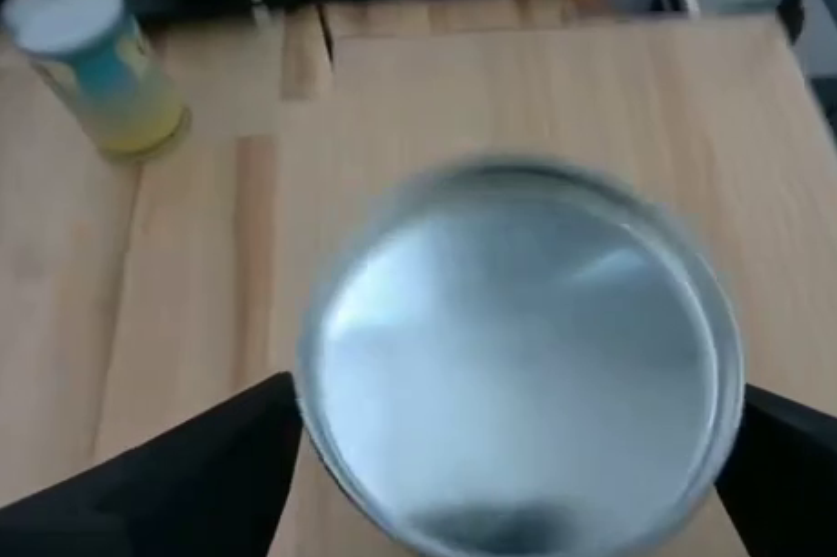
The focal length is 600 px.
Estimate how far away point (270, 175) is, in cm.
40.4
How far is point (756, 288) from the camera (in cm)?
20.2
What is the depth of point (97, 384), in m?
0.339
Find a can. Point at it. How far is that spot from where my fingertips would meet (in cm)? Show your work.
Where the fingertips would meet: at (509, 395), depth ≈ 10.9 cm
Can: at (73, 28), depth ≈ 33.0 cm
Ahead = object depth − fingertip depth = 33.0 − 10.9 = 22.1 cm
Right of the fingertips ≈ -22.3 cm
Down from the fingertips ≈ -16.8 cm
Distance = √(ahead² + right² + down²) = √(22.1² + (-22.3)² + (-16.8)²) = 35.6 cm
